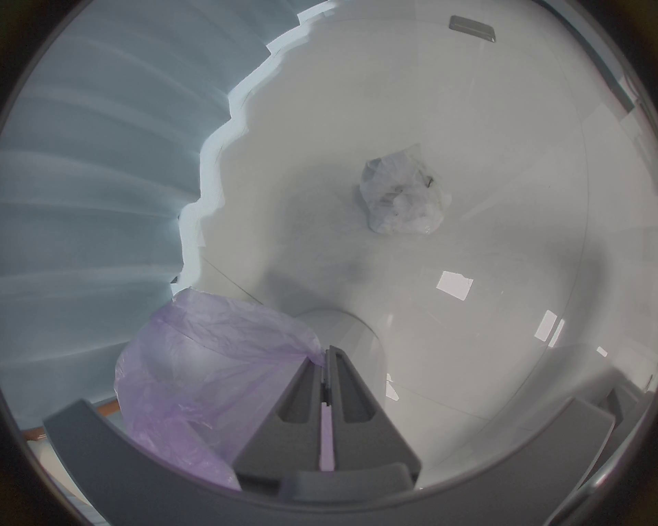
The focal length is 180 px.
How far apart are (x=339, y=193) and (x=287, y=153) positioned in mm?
144

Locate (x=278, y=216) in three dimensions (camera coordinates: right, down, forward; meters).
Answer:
(-0.089, -0.085, 0.314)

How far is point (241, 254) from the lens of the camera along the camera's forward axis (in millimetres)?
352

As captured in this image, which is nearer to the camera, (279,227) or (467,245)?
(467,245)

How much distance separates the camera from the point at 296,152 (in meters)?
0.299

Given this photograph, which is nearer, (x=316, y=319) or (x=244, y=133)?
(x=316, y=319)

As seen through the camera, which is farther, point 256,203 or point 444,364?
point 256,203

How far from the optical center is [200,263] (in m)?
0.418

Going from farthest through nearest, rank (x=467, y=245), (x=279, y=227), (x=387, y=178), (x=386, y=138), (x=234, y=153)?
(x=234, y=153) > (x=279, y=227) > (x=386, y=138) > (x=467, y=245) > (x=387, y=178)

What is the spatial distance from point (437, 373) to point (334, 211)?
295 millimetres

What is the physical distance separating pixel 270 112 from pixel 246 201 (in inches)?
8.75

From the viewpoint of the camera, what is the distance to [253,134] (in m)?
0.344

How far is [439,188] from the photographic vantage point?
16.0 centimetres

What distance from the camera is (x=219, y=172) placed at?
0.388m

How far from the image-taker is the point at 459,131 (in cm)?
19.2

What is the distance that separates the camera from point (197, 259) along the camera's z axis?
42.3 centimetres

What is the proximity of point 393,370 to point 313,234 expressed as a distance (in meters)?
0.250

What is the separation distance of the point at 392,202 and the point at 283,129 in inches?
11.46

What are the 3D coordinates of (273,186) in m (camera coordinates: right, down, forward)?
(-0.102, -0.147, 0.318)

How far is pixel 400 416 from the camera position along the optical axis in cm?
22.9

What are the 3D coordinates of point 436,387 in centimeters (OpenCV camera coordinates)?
(16.7, 19.0, 21.0)

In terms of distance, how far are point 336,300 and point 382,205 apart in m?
0.156

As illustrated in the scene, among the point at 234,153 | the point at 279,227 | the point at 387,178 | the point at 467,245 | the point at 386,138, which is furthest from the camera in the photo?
the point at 234,153
